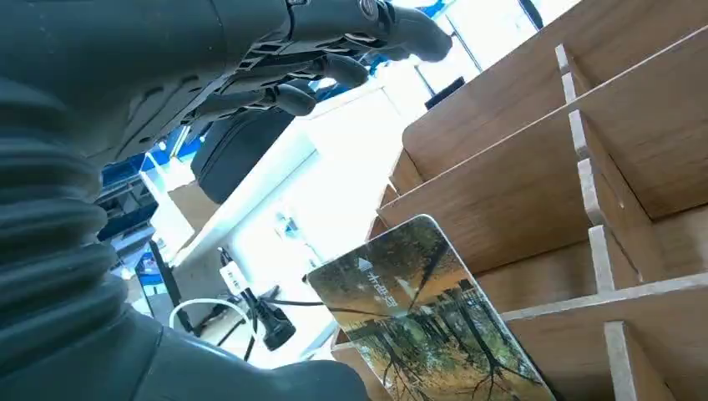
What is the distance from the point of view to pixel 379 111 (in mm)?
596

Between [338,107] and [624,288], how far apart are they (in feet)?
1.64

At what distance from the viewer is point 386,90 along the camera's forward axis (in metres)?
0.62

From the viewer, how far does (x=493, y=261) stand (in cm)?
16.8

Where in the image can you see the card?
[427,321]

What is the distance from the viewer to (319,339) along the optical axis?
391 millimetres

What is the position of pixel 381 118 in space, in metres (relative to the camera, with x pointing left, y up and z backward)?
(-0.031, 0.147, -0.597)

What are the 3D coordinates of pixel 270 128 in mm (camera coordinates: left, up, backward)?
(158, 136, -620)

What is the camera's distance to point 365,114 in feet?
1.88

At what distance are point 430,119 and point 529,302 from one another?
0.11 metres

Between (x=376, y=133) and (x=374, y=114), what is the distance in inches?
1.34

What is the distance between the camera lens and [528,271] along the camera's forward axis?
0.16 m

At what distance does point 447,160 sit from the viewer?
21.2cm

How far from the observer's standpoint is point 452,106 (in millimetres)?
196
